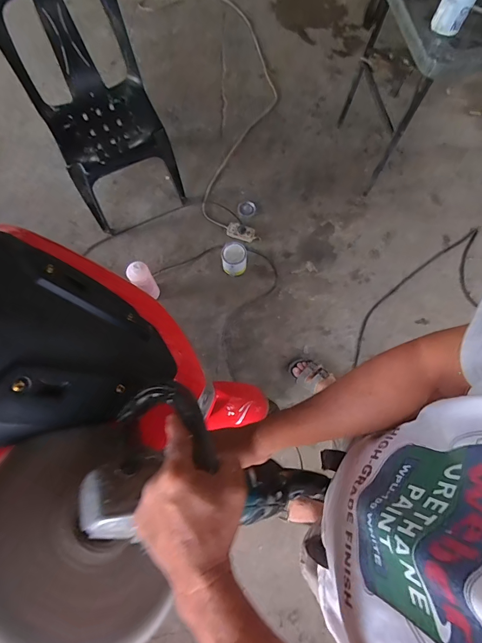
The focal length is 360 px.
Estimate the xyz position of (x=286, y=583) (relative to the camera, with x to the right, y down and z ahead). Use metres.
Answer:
(0.153, 0.880, 1.221)

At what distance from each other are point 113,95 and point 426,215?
4.475 ft

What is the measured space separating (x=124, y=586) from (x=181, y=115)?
181.0 cm

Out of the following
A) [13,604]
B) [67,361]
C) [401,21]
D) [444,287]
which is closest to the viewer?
[13,604]

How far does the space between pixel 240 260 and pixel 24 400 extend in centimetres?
108.4

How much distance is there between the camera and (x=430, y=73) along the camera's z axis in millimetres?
984

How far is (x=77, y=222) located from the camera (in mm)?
1577

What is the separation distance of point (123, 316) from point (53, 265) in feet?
0.39

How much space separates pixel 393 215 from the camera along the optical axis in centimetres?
159.0

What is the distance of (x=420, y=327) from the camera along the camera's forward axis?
147.3cm

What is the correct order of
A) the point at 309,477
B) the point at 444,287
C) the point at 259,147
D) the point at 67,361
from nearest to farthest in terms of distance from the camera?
the point at 67,361 → the point at 309,477 → the point at 444,287 → the point at 259,147

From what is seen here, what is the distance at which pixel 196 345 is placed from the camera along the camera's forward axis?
4.698ft

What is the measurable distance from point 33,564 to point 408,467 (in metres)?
0.38

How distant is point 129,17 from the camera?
5.650ft

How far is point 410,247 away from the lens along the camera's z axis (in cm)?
159.3

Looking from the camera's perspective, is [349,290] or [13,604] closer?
[13,604]

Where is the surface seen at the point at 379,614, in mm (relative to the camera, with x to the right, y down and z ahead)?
(110, 233, 288)

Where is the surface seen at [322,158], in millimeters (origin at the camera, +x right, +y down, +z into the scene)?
(347, -693, 1541)

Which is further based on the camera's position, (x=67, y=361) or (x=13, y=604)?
(x=67, y=361)

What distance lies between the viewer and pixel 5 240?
0.48 m

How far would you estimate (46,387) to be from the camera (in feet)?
1.43

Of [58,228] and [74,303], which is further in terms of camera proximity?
[58,228]

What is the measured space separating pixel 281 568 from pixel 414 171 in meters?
1.68
